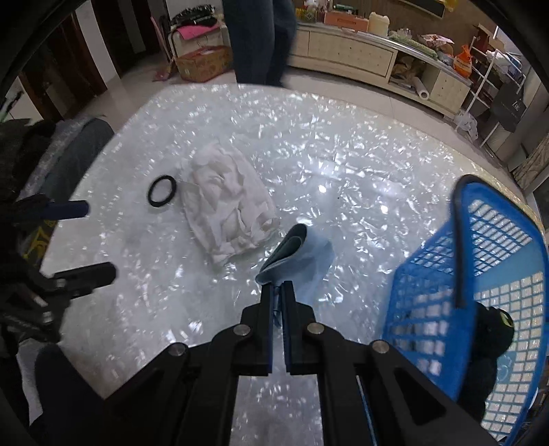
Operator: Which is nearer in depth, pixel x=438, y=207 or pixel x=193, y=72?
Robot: pixel x=438, y=207
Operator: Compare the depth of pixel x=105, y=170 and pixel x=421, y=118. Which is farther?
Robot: pixel x=421, y=118
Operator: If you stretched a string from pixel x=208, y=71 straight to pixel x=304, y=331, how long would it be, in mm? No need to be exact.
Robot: 1603
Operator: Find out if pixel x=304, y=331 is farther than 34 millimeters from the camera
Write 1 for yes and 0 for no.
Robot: 1
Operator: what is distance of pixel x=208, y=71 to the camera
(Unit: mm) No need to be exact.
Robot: 1075
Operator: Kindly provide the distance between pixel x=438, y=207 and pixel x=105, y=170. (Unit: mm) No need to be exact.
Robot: 544
